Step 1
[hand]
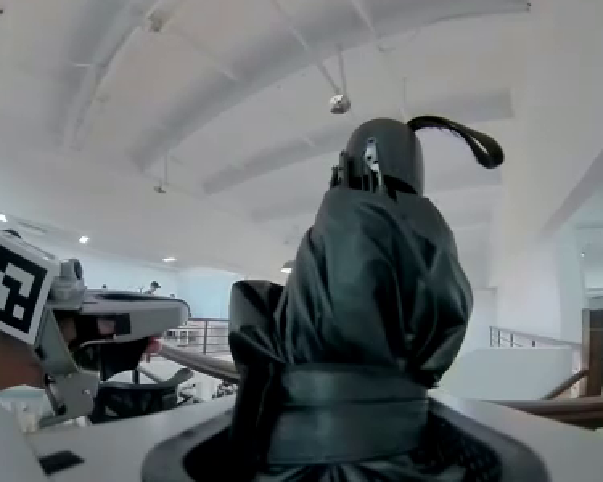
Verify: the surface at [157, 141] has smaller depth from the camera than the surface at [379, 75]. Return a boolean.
false
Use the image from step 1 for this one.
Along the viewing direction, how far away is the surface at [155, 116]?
9.7 feet, roughly.
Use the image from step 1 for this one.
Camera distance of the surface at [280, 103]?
Its depth is about 9.3 feet.
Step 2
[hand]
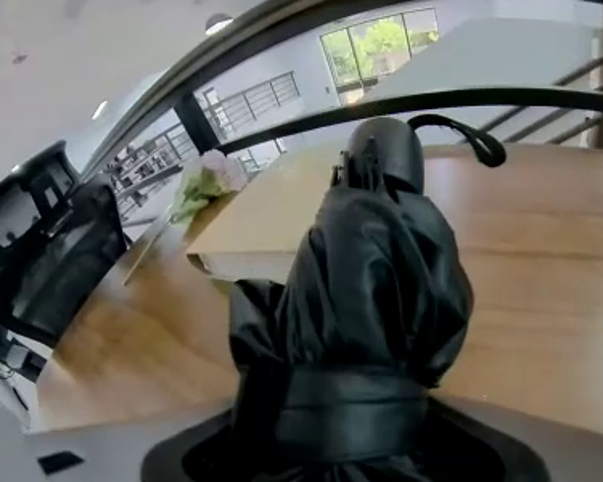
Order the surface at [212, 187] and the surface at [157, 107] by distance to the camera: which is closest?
The surface at [212, 187] is nearer the lens.
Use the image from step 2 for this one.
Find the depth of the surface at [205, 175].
Close to 1.5 feet.
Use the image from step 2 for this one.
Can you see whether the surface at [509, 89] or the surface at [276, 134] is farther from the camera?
The surface at [276, 134] is more distant.
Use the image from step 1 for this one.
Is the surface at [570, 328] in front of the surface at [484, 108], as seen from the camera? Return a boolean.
true
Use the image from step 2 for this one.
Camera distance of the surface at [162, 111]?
It's 2.0 feet away.
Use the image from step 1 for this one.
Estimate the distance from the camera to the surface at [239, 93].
Roughly 8.6 feet from the viewpoint.
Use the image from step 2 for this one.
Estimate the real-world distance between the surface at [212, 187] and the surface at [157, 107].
That's roughly 1.2 feet.
